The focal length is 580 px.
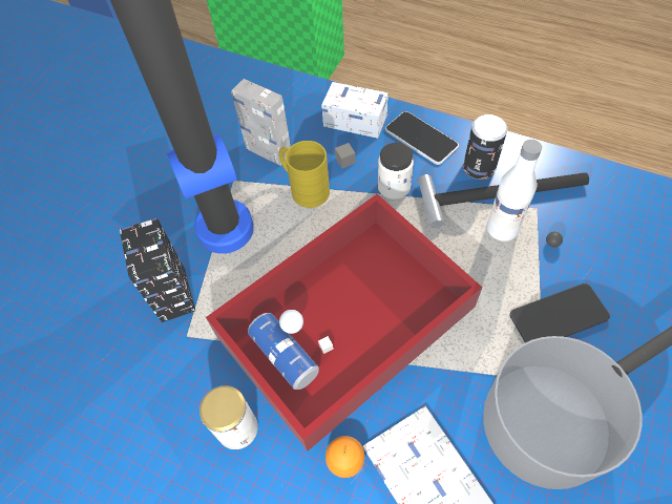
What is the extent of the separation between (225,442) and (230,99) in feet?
2.566

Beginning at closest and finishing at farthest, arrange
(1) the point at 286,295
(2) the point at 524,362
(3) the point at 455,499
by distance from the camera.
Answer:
(3) the point at 455,499 → (2) the point at 524,362 → (1) the point at 286,295

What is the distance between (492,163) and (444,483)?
1.967 ft

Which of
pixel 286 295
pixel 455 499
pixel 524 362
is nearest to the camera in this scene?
pixel 455 499

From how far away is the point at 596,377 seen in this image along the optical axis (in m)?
0.897

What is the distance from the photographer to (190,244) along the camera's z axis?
3.679 ft

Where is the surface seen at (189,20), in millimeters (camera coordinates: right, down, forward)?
(-643, -1017, 2541)

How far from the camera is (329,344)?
3.200ft

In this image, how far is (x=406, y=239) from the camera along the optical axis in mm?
1056

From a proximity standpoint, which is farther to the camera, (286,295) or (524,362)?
(286,295)

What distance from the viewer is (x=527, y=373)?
952mm

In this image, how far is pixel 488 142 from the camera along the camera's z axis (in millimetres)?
1073

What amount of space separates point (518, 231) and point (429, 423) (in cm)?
40.1

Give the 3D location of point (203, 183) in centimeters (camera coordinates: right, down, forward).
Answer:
(-21.5, -11.1, 93.8)

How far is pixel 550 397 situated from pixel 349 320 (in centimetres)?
35.2

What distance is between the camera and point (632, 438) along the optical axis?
80.1cm

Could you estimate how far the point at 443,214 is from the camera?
1128 mm

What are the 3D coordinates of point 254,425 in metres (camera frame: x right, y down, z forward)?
(-0.127, 0.271, 0.901)

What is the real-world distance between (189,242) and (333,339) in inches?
13.81

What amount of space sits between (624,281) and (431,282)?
1.132ft

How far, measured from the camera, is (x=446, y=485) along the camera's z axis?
86.5cm

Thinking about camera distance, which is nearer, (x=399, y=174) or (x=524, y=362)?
(x=524, y=362)
